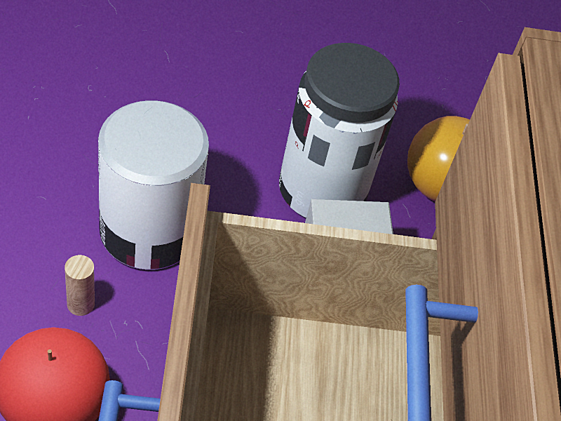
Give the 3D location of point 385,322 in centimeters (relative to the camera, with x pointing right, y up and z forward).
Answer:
(7.5, -8.0, 73.6)

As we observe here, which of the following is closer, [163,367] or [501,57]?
[501,57]

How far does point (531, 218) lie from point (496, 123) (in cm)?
7.0

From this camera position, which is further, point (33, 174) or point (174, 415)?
point (33, 174)

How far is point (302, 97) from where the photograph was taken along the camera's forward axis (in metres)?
0.725

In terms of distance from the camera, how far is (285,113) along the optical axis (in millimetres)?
869

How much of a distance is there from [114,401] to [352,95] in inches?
10.26

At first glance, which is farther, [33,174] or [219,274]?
[33,174]

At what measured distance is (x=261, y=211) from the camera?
804 mm

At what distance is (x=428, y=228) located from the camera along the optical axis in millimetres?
816

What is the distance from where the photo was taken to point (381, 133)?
0.728m

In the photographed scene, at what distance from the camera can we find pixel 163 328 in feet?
2.400

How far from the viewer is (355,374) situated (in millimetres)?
719

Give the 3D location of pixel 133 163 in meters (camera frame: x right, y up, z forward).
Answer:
(-0.096, 0.031, 0.676)

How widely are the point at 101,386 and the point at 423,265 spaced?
0.221 m

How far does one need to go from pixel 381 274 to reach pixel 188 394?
0.566 ft

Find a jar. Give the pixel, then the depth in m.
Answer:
(339, 125), 0.712 m

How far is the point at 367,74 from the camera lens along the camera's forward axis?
720 millimetres
